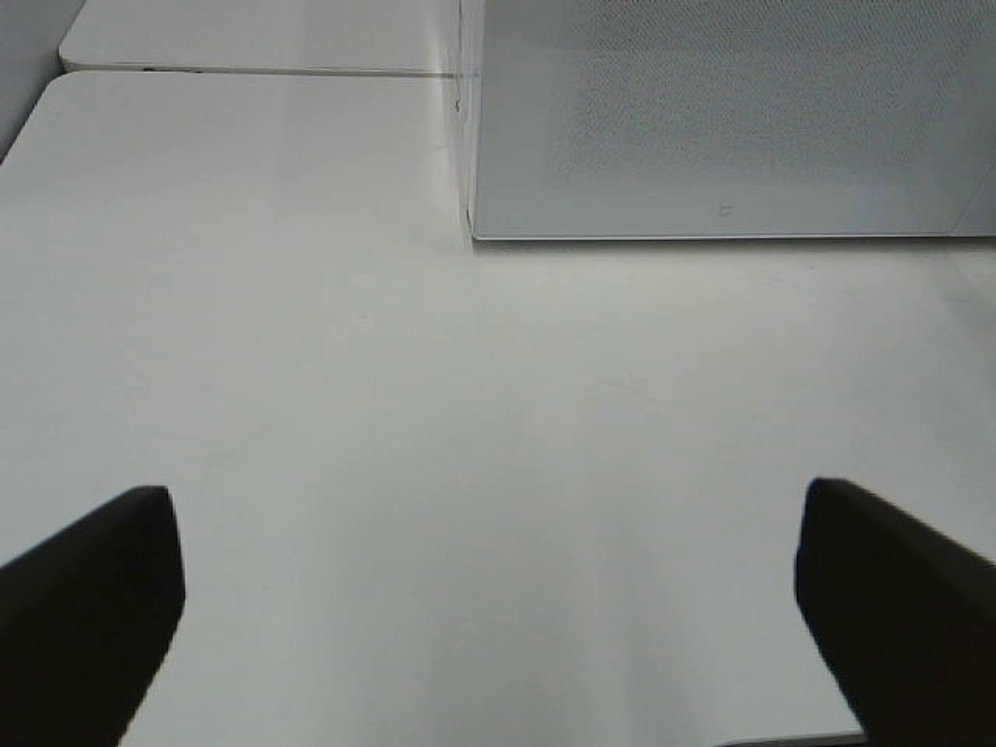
1. Which side would I find the microwave located at x=716, y=125 on relative to my fingers, left or right?
(A) right
(B) left
A
2. Along the tool's pointing axis, how far past the tip is the microwave located at x=716, y=125?
(A) 0.049 meters
(B) 0.194 meters
(C) 0.098 meters
(D) 0.387 meters
D
3. in the cam frame, jaws up or down toward the microwave located at x=716, y=125
(A) down
(B) up
B
